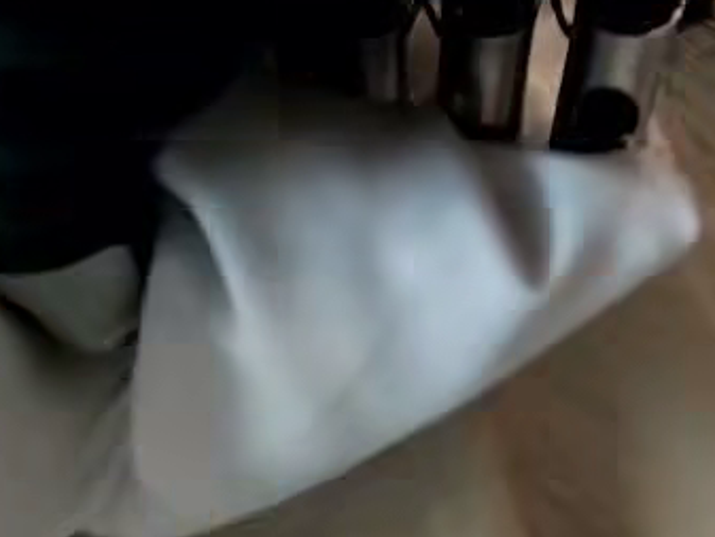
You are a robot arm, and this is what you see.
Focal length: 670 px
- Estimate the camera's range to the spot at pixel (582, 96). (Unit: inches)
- ~4.0 inches
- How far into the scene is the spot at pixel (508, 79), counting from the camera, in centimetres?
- ~10.3 centimetres
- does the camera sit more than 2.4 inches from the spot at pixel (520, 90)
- yes
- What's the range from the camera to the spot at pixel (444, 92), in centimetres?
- ~10.9 centimetres
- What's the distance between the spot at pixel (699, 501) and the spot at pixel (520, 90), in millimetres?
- ~111 millimetres
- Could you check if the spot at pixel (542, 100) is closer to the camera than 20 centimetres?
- yes
